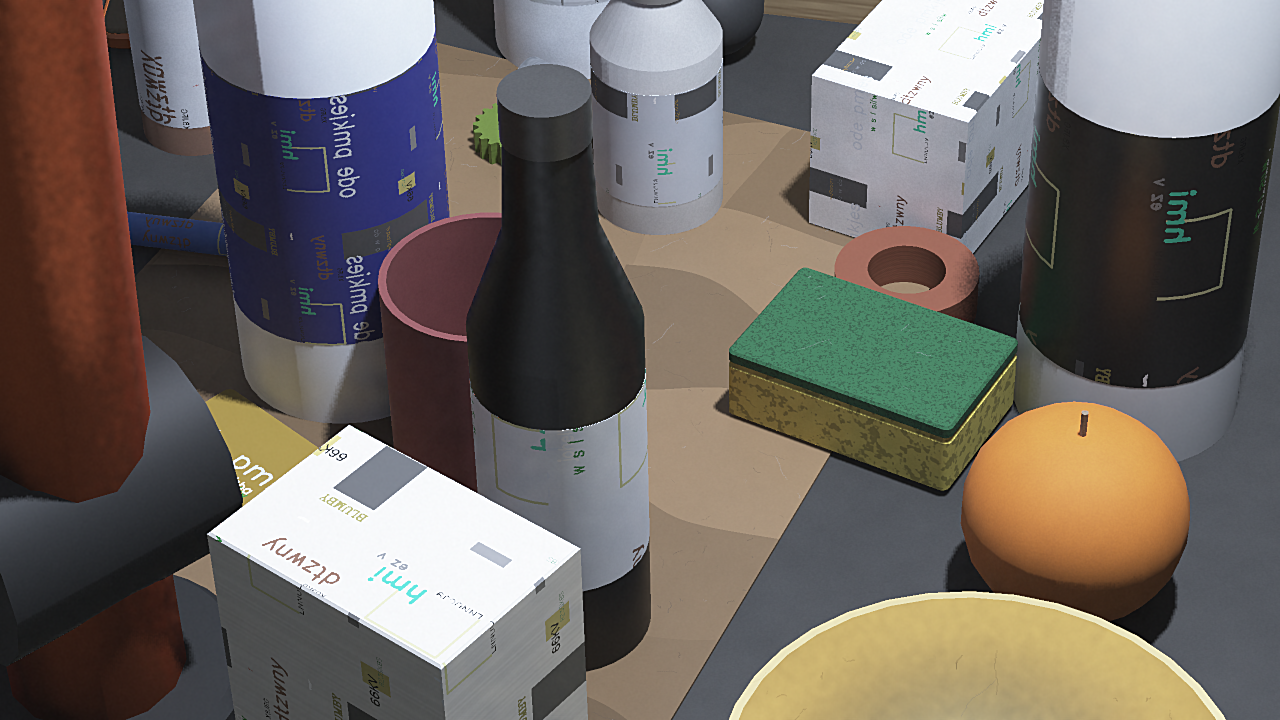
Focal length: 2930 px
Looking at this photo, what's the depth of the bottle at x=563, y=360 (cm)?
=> 96.1 centimeters
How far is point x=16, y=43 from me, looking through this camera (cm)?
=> 80.3 centimeters
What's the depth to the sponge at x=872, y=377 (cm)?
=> 112.2 centimeters
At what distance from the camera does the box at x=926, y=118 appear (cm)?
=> 118.7 centimeters
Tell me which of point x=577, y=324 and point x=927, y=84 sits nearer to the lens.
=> point x=577, y=324
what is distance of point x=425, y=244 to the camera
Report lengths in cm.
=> 111.9 centimeters
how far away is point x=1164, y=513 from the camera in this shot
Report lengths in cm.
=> 102.7 centimeters
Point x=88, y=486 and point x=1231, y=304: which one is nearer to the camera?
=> point x=88, y=486
